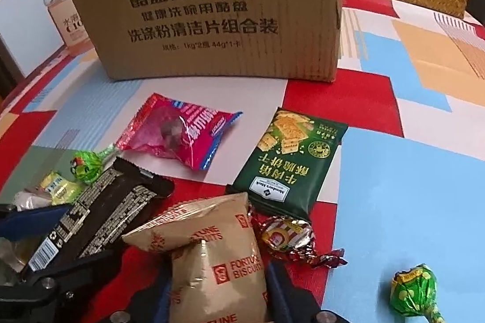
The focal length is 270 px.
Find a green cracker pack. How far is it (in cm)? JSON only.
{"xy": [289, 159], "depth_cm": 15.6}
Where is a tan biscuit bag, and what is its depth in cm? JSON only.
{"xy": [214, 277], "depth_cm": 9.9}
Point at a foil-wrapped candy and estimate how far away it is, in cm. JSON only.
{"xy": [284, 238], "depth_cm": 13.0}
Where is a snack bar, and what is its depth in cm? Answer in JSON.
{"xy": [103, 216], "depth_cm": 14.8}
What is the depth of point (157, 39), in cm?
20.9
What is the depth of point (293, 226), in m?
0.132
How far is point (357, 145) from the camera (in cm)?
16.6
